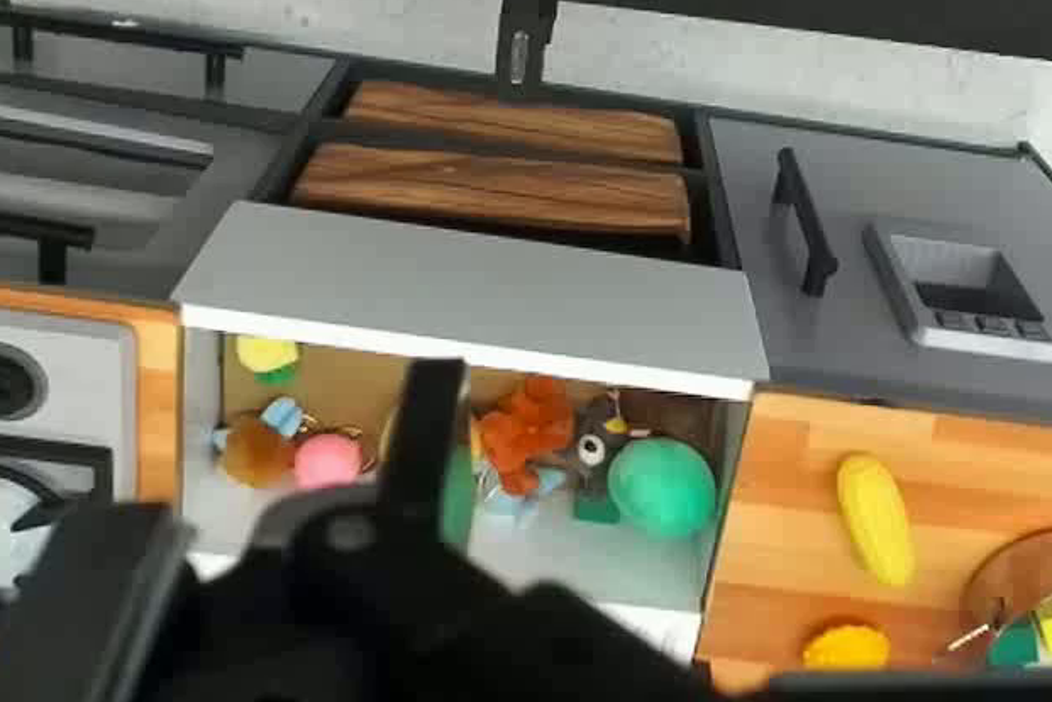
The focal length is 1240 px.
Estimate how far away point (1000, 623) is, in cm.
76.8
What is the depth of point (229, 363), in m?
0.86
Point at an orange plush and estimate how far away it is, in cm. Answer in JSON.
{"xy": [532, 421], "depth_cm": 84.6}
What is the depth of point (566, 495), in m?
0.85
